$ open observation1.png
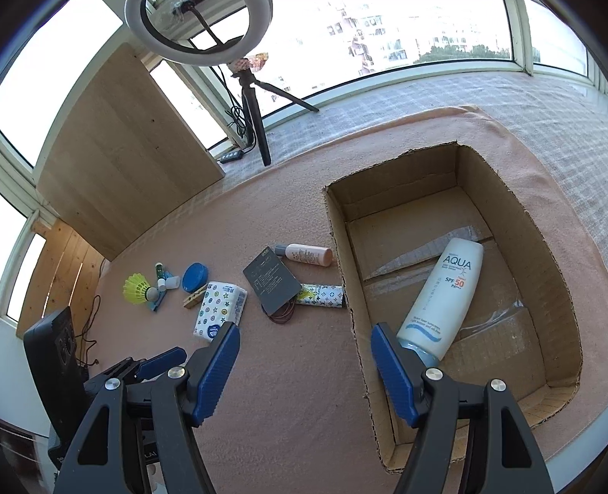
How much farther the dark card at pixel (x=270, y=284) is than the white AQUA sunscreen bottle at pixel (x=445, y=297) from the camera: 4.4 inches.
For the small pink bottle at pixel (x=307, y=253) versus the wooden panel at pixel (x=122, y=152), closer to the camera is the small pink bottle.
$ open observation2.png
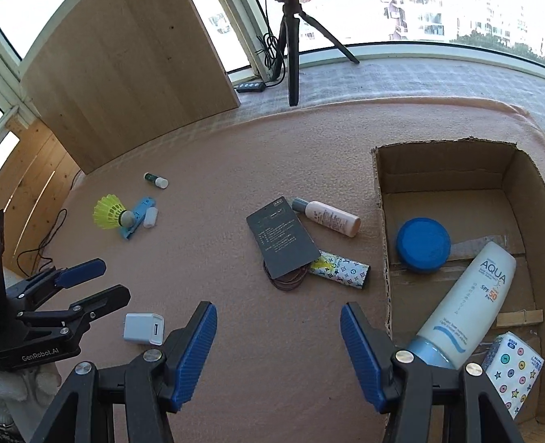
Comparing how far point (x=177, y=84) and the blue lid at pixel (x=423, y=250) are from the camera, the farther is point (x=177, y=84).
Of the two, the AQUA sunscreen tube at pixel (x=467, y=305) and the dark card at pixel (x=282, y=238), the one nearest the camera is the AQUA sunscreen tube.
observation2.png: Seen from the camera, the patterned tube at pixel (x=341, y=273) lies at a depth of 8.2 inches.
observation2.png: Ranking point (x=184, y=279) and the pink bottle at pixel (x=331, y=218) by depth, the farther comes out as point (x=184, y=279).
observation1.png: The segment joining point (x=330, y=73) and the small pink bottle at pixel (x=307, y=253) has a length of 19.6 inches.
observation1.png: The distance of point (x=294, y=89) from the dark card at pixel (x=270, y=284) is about 19.1 inches.
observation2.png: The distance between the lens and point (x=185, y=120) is 18.8 inches.
